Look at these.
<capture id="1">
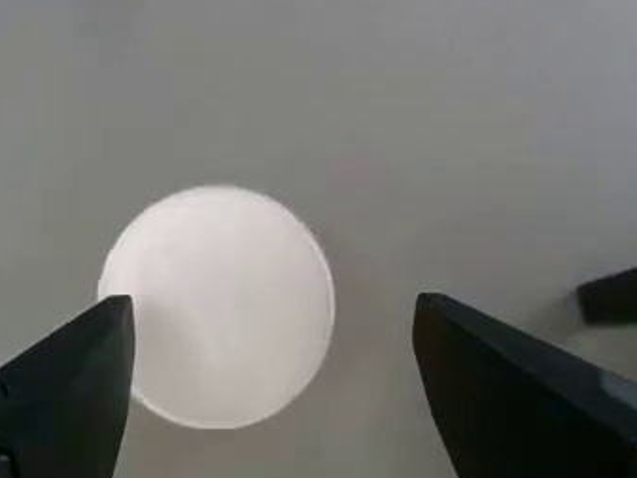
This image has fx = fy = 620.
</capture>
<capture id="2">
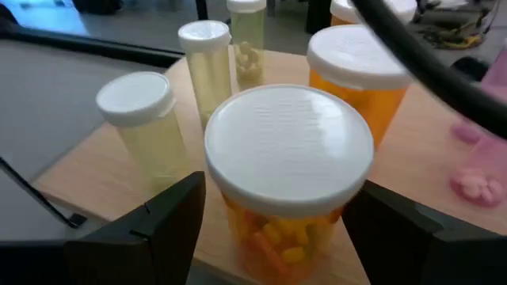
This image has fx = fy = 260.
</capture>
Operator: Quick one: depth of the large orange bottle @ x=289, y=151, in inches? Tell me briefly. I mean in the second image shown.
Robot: About 3.0 inches from the camera.
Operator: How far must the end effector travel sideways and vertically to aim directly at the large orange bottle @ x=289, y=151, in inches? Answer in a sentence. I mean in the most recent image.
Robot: The move is 0.0 inches to the right and 1.0 inches up.
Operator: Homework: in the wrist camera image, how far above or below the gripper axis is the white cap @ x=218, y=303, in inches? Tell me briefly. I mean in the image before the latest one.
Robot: A correction of 0.1 inches up.
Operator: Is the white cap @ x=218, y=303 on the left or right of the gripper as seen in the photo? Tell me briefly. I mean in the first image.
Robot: Should be left.
